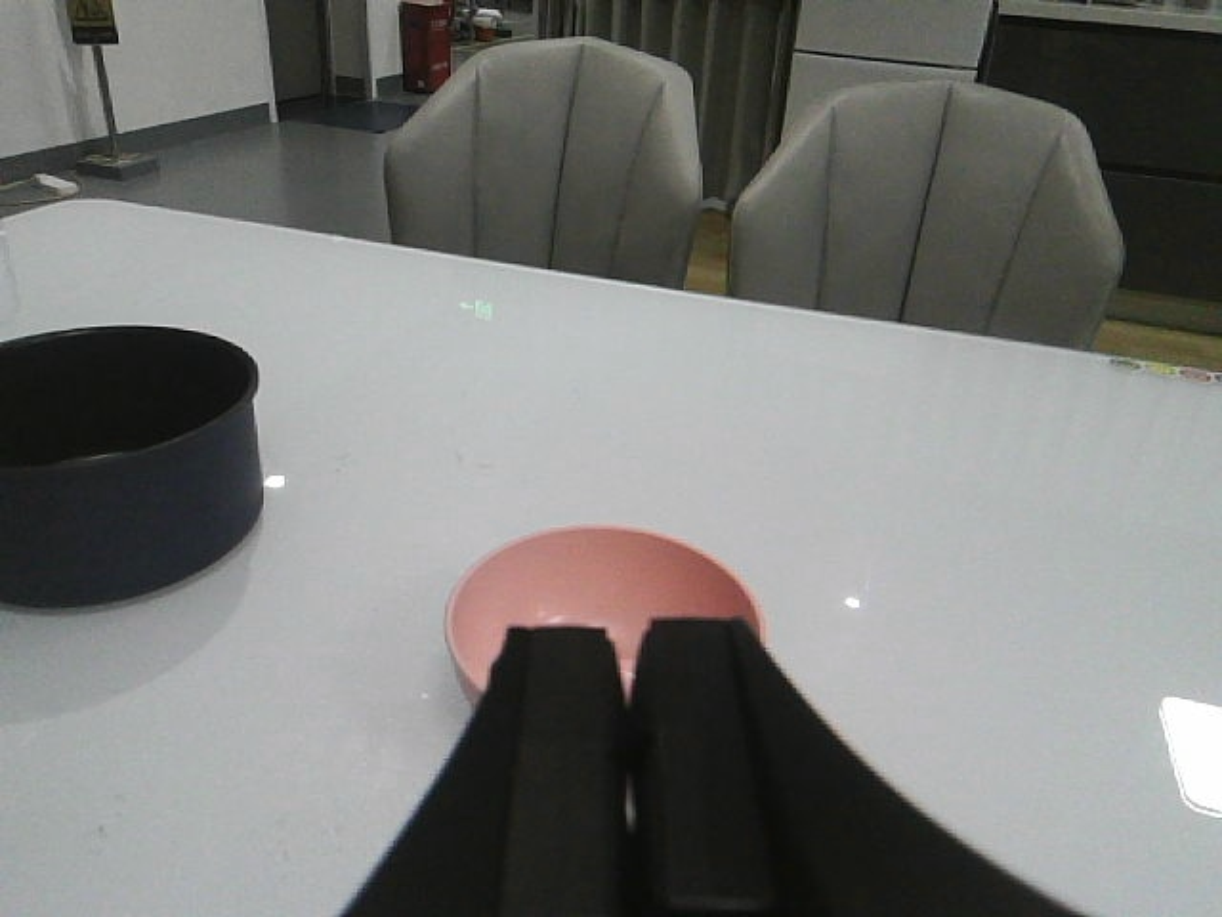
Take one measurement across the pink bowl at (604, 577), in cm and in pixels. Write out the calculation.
Actual size: about 13.4 cm
Edge pixels: (448, 619), (750, 597)
Apparent size = sqrt((750 - 448)^2 + (619 - 597)^2) = 303 px
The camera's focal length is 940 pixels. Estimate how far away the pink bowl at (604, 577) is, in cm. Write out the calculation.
Distance = focal length * actual size / apparent size = 940 * 13.4 / 303 = 41.6 cm
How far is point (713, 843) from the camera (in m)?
0.079
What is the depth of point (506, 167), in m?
1.424
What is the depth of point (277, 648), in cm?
45.5
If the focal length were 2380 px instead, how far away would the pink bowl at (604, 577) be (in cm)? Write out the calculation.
Distance = focal length * actual size / apparent size = 2380 * 13.4 / 303 = 105.3 cm
